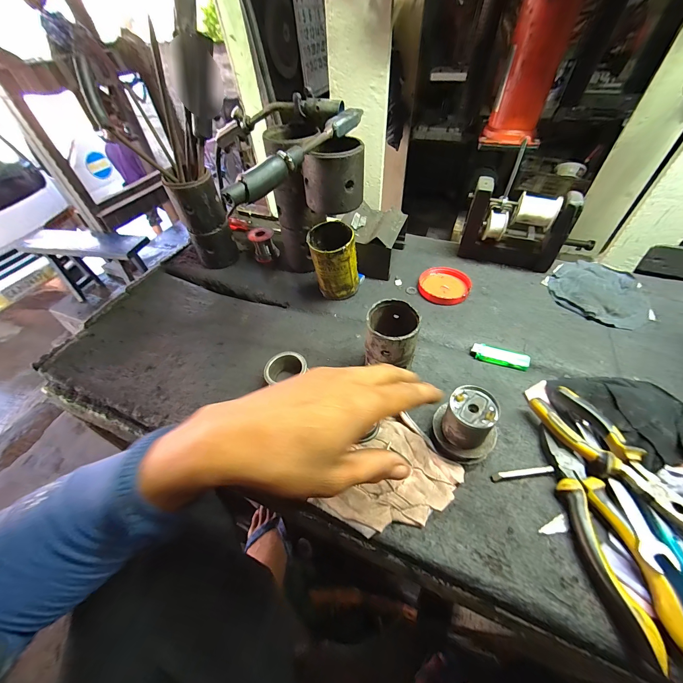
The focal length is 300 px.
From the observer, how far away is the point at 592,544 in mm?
277

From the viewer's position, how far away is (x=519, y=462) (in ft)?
1.15

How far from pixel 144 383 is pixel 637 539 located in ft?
2.04

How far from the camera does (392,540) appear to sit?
30.5 cm

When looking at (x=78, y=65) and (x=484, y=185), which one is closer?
(x=484, y=185)

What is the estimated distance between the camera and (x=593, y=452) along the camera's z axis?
1.042 feet

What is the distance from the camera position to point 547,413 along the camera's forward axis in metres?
0.35

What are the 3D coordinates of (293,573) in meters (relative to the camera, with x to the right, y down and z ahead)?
(-0.103, 0.501, 0.638)

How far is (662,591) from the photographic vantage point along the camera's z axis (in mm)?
253

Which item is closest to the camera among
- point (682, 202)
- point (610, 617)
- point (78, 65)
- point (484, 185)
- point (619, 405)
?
point (610, 617)

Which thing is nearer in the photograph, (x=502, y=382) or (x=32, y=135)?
(x=502, y=382)

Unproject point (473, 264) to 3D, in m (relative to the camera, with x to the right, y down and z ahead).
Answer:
(0.264, -0.153, 0.592)

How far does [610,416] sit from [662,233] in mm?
544

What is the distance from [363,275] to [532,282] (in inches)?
12.47

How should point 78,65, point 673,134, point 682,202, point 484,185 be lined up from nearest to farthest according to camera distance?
point 484,185
point 682,202
point 673,134
point 78,65

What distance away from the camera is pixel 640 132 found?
2.442ft

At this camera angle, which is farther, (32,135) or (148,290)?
(32,135)

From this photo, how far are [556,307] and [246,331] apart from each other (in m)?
0.54

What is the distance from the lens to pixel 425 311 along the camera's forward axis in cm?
51.6

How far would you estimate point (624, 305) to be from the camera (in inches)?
19.76

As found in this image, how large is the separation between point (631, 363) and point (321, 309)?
48.2cm

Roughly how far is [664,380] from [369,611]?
2.183ft

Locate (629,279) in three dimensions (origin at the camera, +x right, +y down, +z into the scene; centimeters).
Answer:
(52.0, -11.2, 53.3)
